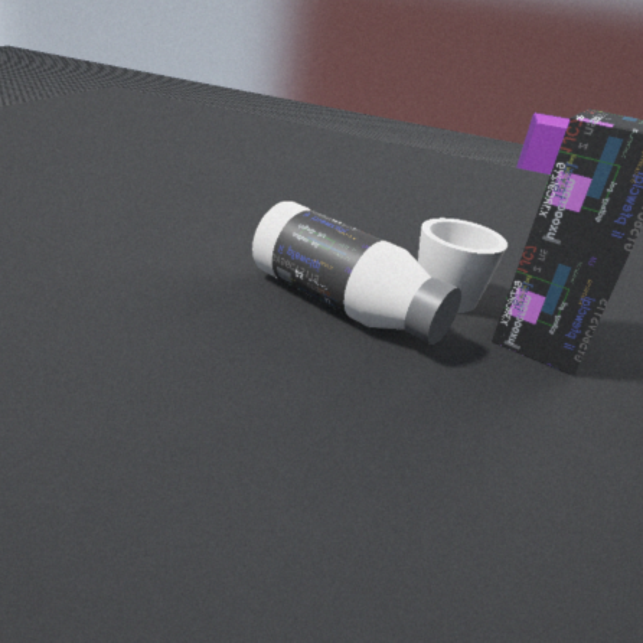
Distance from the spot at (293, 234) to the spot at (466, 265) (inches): 3.7 inches
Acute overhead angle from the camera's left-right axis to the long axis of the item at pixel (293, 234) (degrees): 39°
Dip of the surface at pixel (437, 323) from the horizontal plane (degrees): 89°
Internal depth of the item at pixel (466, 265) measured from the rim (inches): 1.3 inches
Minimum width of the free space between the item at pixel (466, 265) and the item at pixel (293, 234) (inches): 0.7 inches
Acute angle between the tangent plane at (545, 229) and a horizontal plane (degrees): 90°
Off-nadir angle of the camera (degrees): 59°
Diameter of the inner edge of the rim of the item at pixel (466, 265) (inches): 1.5 inches
